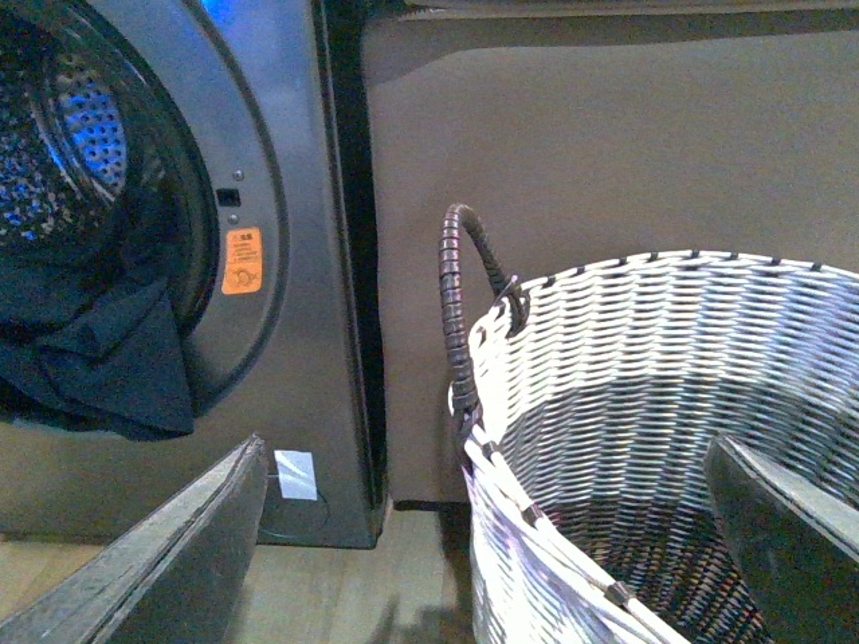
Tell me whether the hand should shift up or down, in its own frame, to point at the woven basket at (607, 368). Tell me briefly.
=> Move the gripper down.
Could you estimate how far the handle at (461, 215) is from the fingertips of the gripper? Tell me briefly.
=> Around 8 inches, I'd say.
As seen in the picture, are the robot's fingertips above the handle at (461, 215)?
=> No.
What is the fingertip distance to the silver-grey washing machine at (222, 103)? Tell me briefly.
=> About 15 inches.
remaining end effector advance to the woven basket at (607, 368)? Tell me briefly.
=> About 13 inches, forward only.
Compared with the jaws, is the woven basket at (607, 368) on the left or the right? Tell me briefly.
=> Right, that's it.
